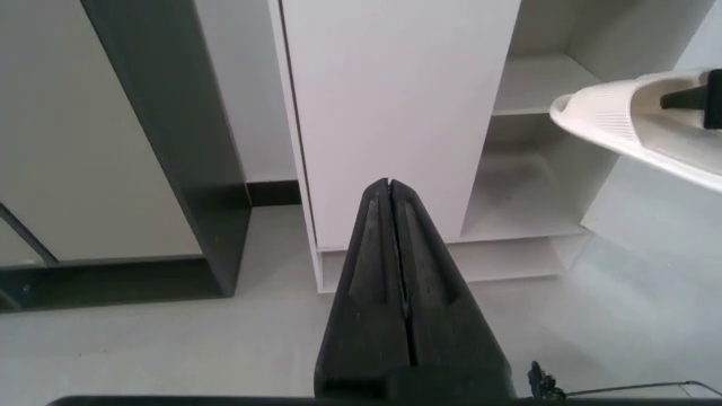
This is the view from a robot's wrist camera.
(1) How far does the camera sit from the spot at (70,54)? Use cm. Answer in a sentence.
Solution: The depth of the spot at (70,54) is 36.9 centimetres.
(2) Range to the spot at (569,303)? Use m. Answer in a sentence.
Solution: The spot at (569,303) appears at a camera distance of 0.665 metres.
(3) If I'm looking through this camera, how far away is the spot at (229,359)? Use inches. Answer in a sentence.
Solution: The estimated depth of the spot at (229,359) from the camera is 23.5 inches.
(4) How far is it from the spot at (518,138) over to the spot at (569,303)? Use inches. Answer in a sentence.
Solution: The direct distance between the spot at (518,138) and the spot at (569,303) works out to 13.2 inches.
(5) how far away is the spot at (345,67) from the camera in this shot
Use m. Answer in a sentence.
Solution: From where the picture was taken, the spot at (345,67) is about 0.393 metres away.
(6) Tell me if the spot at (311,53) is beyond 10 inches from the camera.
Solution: Yep
